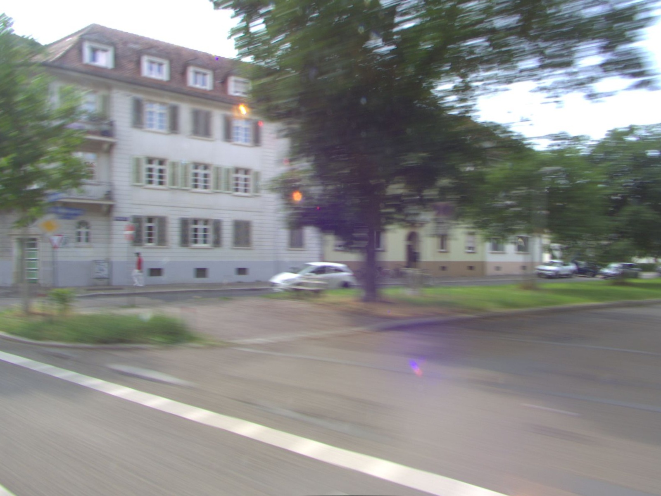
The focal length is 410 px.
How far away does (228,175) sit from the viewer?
26.3 m

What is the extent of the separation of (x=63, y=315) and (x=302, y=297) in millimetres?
7225

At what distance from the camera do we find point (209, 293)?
752 inches

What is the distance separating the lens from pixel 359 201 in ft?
38.5

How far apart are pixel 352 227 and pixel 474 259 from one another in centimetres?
2792

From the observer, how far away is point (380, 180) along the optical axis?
10.4m

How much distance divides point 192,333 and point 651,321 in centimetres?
1107

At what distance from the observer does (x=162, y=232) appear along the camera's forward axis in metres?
24.5

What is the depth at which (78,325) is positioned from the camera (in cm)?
845

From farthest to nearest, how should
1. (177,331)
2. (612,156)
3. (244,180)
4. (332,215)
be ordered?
(244,180)
(612,156)
(332,215)
(177,331)

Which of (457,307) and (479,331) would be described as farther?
(457,307)

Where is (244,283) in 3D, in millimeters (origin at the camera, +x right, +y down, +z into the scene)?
(-5230, 2111, 25099)

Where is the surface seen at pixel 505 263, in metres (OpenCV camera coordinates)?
(17.37, 1.42, 39.44)

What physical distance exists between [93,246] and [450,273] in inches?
1068

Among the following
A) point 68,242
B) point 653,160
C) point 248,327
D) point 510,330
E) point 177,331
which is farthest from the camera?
point 653,160

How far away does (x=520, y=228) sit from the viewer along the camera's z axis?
687 inches

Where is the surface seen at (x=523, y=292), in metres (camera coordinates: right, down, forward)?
(8.40, 1.84, 17.24)

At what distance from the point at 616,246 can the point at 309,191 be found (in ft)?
57.5

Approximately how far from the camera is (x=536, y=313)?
12382 mm

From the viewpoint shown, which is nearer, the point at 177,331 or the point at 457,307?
the point at 177,331

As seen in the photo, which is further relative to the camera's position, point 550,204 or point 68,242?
point 68,242

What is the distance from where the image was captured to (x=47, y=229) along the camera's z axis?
887 centimetres

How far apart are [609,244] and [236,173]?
22703mm
